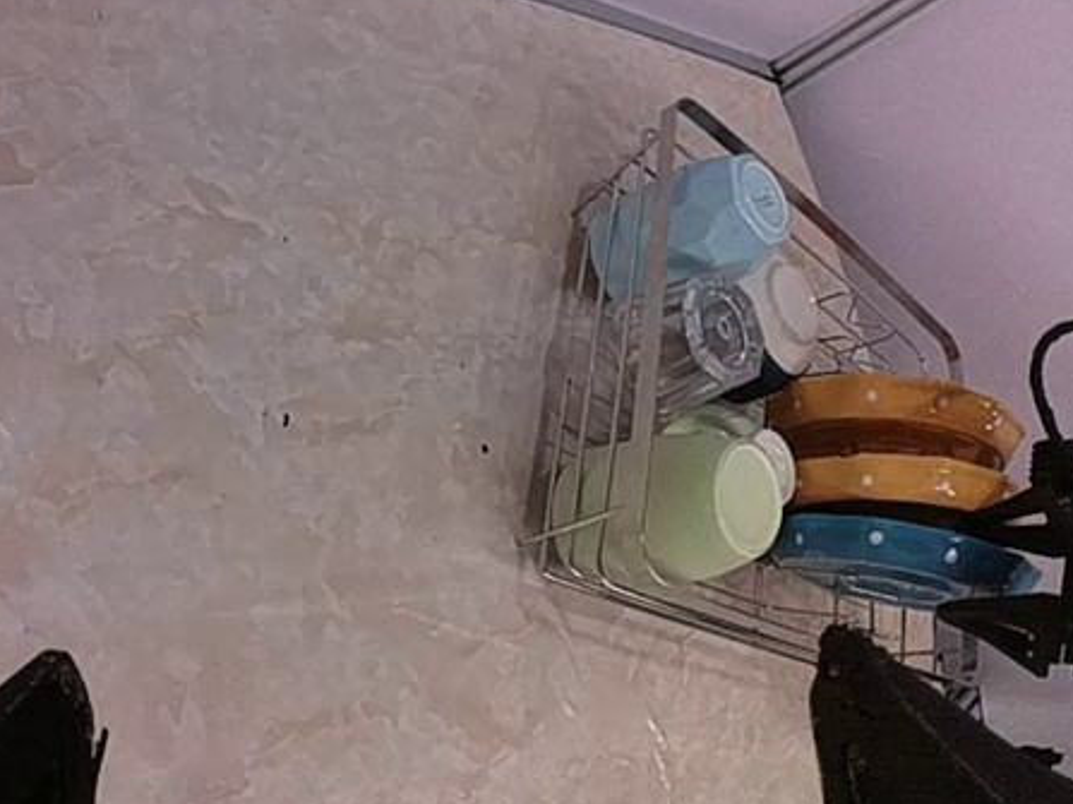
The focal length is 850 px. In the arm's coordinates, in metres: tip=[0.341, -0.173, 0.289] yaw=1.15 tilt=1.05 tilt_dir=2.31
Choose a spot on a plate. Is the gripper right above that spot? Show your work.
Plate: pixel (925, 481)
Where the gripper would land: (61, 664)
Error right in the picture: about 0.421 m
Error up in the picture: about 0.085 m
Picture right, in the arm's axes = (cos(yaw), sin(yaw)) = (cos(1.15), sin(1.15)) = (0.408, 0.913)
Picture up, in the arm's axes = (-sin(yaw), cos(yaw)) = (-0.913, 0.408)
Move = error right * picture right + error up * picture up = 0.421 * (0.408, 0.913) + 0.085 * (-0.913, 0.408) = (0.094, 0.419) m
New position = tip + move = (0.341, -0.173) + (0.094, 0.419) = (0.435, 0.246) m
Length of the move = sqrt(0.094^2 + 0.419^2) = 0.429 m
Lined up (within 0.02 m)? 0.429 >= 0.02, so no
